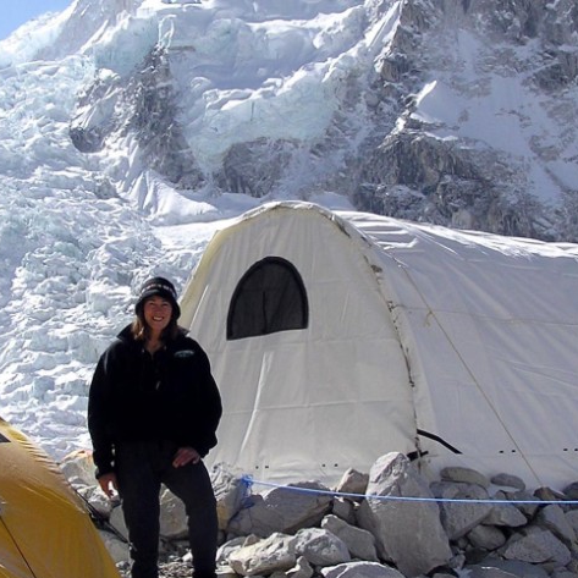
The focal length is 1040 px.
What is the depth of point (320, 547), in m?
6.027
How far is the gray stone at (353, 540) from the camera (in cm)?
630.5
